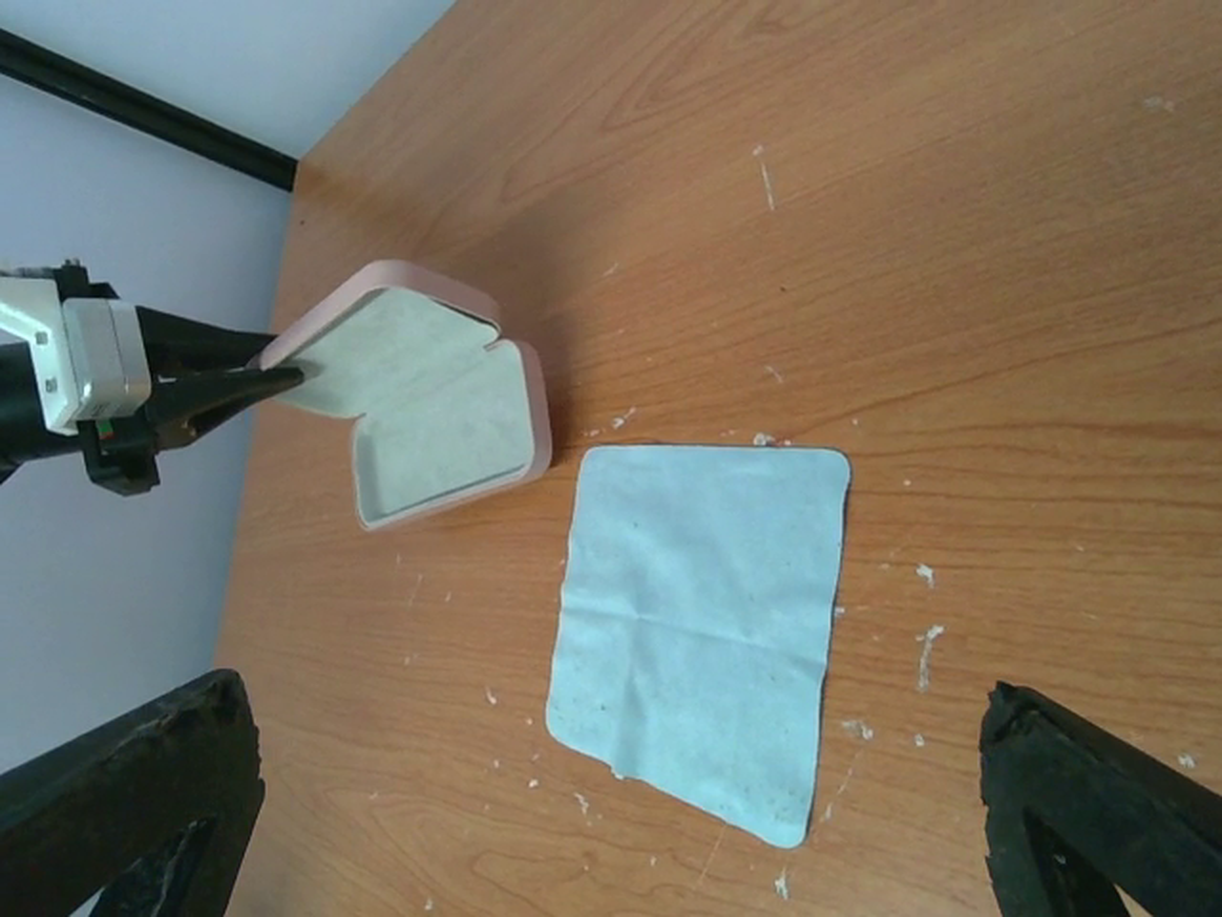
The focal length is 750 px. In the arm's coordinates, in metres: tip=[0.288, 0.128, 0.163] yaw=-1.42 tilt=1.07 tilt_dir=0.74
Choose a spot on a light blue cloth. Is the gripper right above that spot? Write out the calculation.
Light blue cloth: pixel (697, 593)
Going straight down, the gripper lands at: (1042, 706)
Offset right in the picture ≈ -0.115 m
Offset up in the picture ≈ 0.043 m
Picture right, in the arm's axes = (cos(yaw), sin(yaw)) = (cos(-1.42), sin(-1.42)) = (0.150, -0.989)
Picture up, in the arm's axes = (-sin(yaw), cos(yaw)) = (0.989, 0.150)
Move = offset right · picture right + offset up · picture up = -0.115 · (0.150, -0.989) + 0.043 · (0.989, 0.150) = (0.025, 0.120) m
Target = tip + move = (0.288, 0.128) + (0.025, 0.120) = (0.313, 0.248) m
Length of the move = √(0.025² + 0.120²) = 0.123 m
Lined up (within 0.02 m)? 0.123 ≥ 0.02, so no
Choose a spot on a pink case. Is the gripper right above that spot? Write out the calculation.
Pink case: pixel (379, 277)
Going straight down, the gripper lands at: (1042, 706)
Offset right in the picture ≈ -0.195 m
Offset up in the picture ≈ 0.174 m
Picture right, in the arm's axes = (cos(yaw), sin(yaw)) = (cos(-1.42), sin(-1.42)) = (0.150, -0.989)
Picture up, in the arm's axes = (-sin(yaw), cos(yaw)) = (0.989, 0.150)
Move = offset right · picture right + offset up · picture up = -0.195 · (0.150, -0.989) + 0.174 · (0.989, 0.150) = (0.143, 0.219) m
Target = tip + move = (0.288, 0.128) + (0.143, 0.219) = (0.431, 0.347) m
Length of the move = √(0.143² + 0.219²) = 0.262 m
Lined up (within 0.02 m)? 0.262 ≥ 0.02, so no
